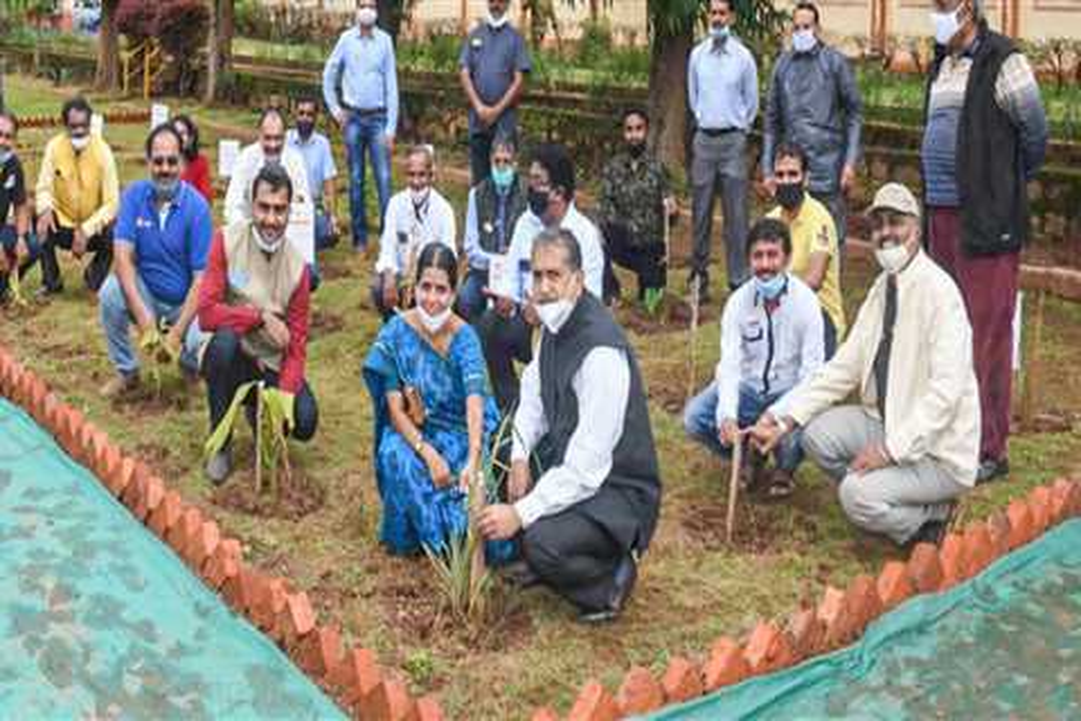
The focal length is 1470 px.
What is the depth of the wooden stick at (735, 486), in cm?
471.9
